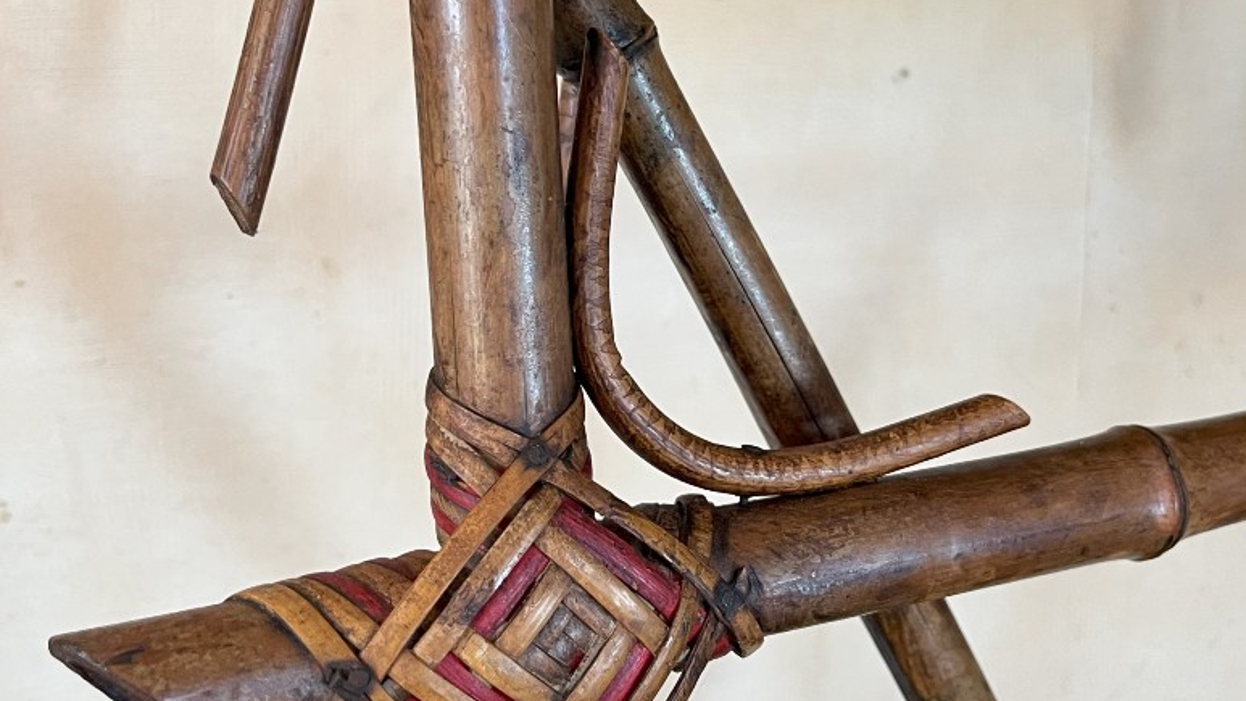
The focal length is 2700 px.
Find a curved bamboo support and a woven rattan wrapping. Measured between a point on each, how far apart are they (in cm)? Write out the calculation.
Curved bamboo support: pixel (661, 424), depth ≈ 70.2 cm
Woven rattan wrapping: pixel (515, 629), depth ≈ 65.1 cm
Offset across the image ≈ 5.6 cm
Depth offset = 70.2 - 65.1 = 5.1 cm
Total distance = √(offset across the image² + depth offset²) = √(5.6² + 5.1²) = 7.6 cm
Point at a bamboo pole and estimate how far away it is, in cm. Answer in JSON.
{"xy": [753, 332], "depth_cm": 79.9}
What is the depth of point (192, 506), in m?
1.07
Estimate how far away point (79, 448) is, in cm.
103.6
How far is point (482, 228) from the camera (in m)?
0.68
